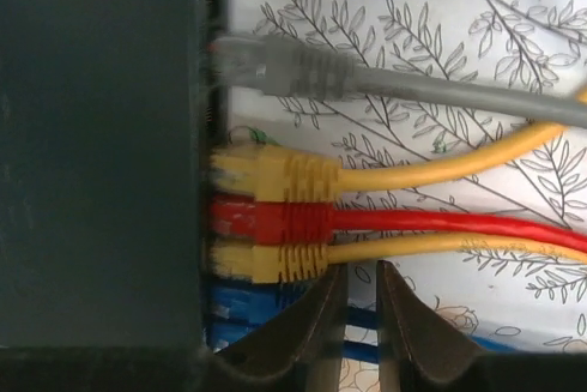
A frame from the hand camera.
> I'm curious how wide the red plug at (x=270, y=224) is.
0.5 inches
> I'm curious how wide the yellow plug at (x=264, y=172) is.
0.6 inches
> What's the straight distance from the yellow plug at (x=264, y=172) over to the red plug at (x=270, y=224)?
0.6 inches
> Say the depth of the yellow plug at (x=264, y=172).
4.8 inches
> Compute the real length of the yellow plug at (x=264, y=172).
1.4 inches
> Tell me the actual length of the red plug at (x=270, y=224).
1.4 inches
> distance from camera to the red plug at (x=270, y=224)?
5.0 inches
